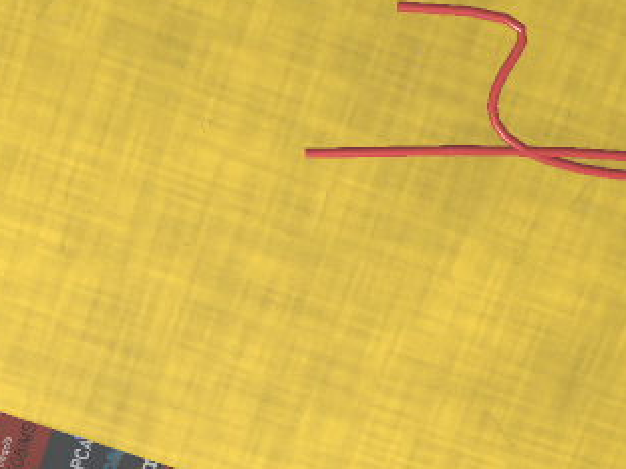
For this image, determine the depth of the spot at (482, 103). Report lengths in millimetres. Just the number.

390

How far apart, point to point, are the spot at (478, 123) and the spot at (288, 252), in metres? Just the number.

0.073

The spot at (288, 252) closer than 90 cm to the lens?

yes

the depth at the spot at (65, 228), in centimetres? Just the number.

40.9

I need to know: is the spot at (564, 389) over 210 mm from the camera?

yes

